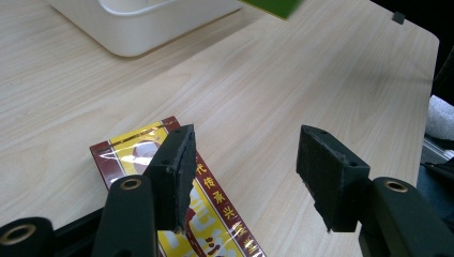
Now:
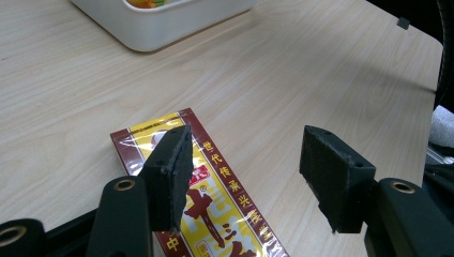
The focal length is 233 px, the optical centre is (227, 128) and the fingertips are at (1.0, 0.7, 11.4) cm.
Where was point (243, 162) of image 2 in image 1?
[230, 170]
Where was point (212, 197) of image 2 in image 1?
[195, 210]
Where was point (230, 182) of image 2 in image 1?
[215, 193]
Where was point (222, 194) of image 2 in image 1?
[205, 206]
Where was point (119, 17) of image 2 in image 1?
[101, 22]
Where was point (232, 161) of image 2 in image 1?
[218, 170]
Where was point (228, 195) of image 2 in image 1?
[212, 207]
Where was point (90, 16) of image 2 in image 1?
[73, 22]
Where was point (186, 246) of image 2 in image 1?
out of view
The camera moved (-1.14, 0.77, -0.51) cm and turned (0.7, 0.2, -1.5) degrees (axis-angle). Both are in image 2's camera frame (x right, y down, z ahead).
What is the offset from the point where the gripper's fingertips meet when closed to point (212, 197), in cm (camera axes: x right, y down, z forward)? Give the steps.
Same point in image 1: (195, 210)
Lens distortion: small
With the camera's turn undone = (195, 210) rotated by (-0.7, -0.2, 1.5) degrees = (192, 212)
Shift in x = 192 - 212 = -20 px
Pixels from centre = 192 - 227 = -35 px
Depth = (focal length * move right - pixels from centre * move ahead) / shift = (233 * (-1.14) - (-35) * (-0.51)) / (-20) = (-265.62 - 17.85) / (-20) = -283.47 / (-20) = 14.2 cm
Right of the camera = (x - centre x) * depth / focal length = (212 - 227) * 14.2 / 233 = -0.9 cm
Down from the camera = (y - centre y) * depth / focal length = (197 - 128) * 14.2 / 233 = 4.2 cm
From the fingertips = (right, down, depth) - fingertips = (-0.9, 4.2, 14.2) - (1.0, 0.7, 11.4) = (-1.9, 3.5, 2.8) cm
Between the fingers? no
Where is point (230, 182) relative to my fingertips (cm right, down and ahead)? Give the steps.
Same point in image 1: (215, 193)
Lens distortion: small
With the camera's turn undone = (215, 193) rotated by (-0.7, -0.2, 1.5) degrees = (212, 196)
Shift in x = 212 - 230 = -18 px
Pixels from centre = 212 - 227 = -15 px
Depth = (focal length * move right - pixels from centre * move ahead) / shift = (233 * (-1.14) - (-15) * (-0.51)) / (-18) = (-265.62 - 7.65) / (-18) = -273.27 / (-18) = 15.2 cm
Right of the camera = (x - centre x) * depth / focal length = (230 - 227) * 15.2 / 233 = 0.2 cm
Down from the camera = (y - centre y) * depth / focal length = (182 - 128) * 15.2 / 233 = 3.5 cm
From the fingertips = (right, down, depth) - fingertips = (0.2, 3.5, 15.2) - (1.0, 0.7, 11.4) = (-0.8, 2.8, 3.8) cm
Between the fingers? no
